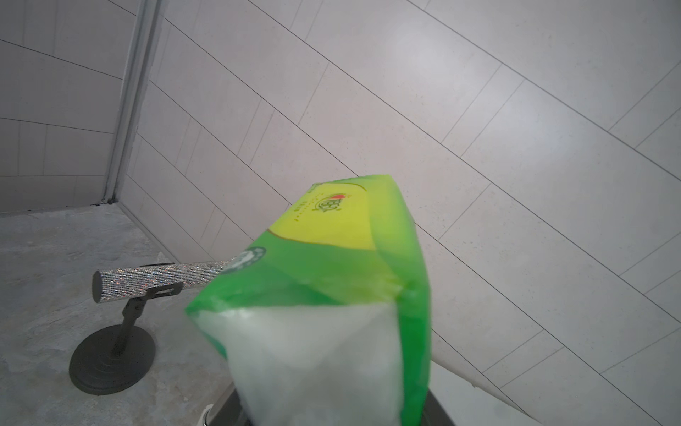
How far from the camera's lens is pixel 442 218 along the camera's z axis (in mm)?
411

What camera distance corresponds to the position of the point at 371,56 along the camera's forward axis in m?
0.402

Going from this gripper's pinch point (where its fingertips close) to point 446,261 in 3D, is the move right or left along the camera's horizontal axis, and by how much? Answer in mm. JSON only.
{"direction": "right", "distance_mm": 205}

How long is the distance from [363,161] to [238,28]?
36.1cm

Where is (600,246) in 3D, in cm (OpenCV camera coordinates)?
(39.1, 3.0, 34.4)

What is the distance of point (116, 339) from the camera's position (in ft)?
1.312

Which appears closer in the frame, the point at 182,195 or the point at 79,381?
the point at 79,381

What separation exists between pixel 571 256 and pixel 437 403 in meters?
0.446

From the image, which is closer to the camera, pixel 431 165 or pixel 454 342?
pixel 431 165

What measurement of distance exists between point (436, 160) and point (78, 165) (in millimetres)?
843

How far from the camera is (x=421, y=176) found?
0.410 meters

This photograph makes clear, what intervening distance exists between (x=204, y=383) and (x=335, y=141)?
1.676ft

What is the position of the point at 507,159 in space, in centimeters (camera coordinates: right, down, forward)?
(26.9, -9.1, 36.2)

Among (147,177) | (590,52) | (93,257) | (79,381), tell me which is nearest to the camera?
(590,52)

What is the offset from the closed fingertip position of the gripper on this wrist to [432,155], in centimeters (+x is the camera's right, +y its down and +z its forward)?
(16.9, -15.7, 30.2)

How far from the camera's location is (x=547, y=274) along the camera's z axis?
1.227 feet

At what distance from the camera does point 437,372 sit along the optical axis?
317 mm

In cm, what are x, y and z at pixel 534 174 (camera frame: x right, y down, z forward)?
(30.3, -6.8, 35.4)

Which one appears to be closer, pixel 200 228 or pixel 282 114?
pixel 282 114

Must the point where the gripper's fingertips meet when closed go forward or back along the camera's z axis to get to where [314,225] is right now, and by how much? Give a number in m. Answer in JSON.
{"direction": "back", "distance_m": 0.017}

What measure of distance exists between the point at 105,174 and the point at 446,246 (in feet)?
2.892

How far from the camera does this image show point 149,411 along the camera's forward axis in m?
0.399

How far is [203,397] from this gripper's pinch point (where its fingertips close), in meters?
0.505

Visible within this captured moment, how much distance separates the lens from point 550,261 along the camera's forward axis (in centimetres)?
36.9

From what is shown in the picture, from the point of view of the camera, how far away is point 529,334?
40.1 centimetres

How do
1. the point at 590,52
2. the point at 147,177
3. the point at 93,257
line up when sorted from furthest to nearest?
the point at 147,177 > the point at 93,257 > the point at 590,52

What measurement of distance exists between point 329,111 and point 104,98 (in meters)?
0.560
